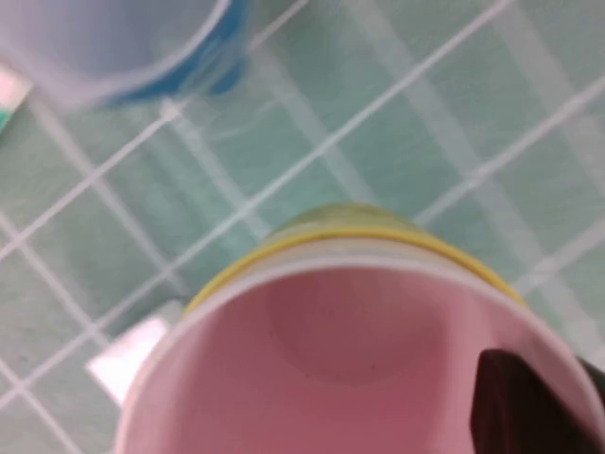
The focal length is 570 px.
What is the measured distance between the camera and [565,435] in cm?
8.1

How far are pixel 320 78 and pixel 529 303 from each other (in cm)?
14.3

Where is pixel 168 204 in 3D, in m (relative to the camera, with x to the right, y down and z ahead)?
(-0.057, -0.014, 0.259)

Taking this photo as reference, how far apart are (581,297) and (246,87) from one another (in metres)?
0.184

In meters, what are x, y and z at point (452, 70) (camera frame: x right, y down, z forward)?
(0.069, -0.073, 0.254)

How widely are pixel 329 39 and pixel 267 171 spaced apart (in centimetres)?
6.3

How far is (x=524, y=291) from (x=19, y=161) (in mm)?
237

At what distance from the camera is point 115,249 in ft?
0.856

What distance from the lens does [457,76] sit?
254mm

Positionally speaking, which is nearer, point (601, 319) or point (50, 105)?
point (50, 105)

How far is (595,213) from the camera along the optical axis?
266 millimetres

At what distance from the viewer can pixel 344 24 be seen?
250mm

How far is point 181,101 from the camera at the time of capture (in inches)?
9.93

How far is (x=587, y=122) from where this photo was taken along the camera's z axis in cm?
25.9

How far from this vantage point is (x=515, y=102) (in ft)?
0.842
